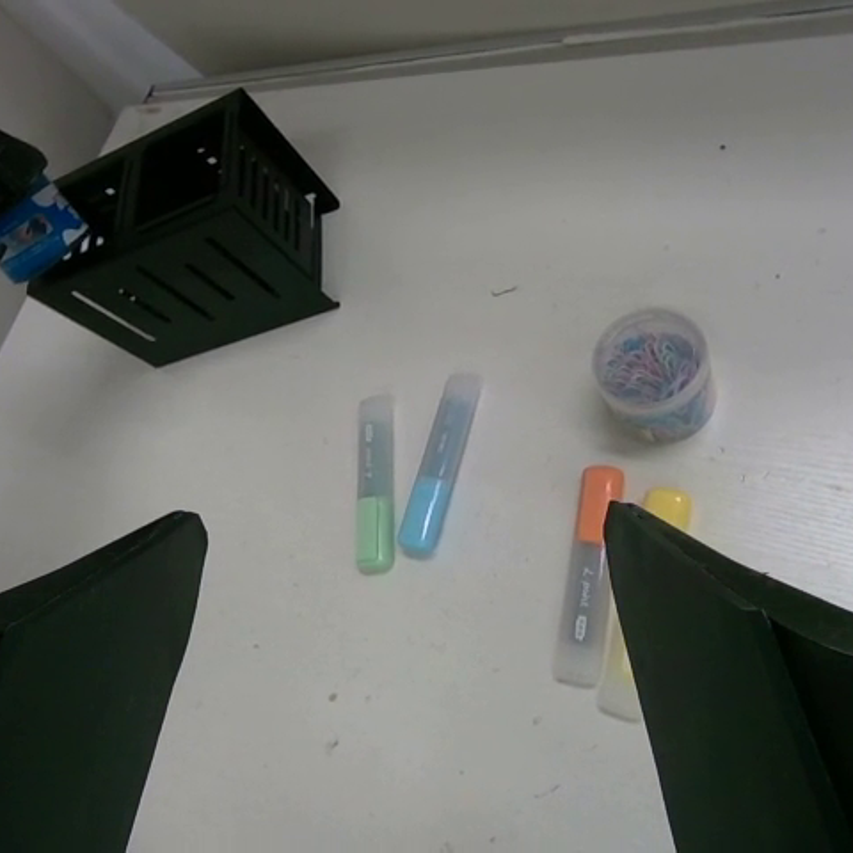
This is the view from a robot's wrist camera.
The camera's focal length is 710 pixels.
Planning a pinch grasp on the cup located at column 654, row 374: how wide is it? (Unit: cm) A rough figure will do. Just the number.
5
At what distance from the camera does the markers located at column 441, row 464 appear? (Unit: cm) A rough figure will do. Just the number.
44
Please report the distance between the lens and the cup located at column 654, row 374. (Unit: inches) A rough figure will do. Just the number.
14
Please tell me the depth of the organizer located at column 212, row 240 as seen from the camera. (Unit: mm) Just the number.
468
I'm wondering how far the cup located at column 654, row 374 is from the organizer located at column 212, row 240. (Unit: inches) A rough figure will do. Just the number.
12
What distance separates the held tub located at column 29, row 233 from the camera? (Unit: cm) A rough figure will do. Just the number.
46
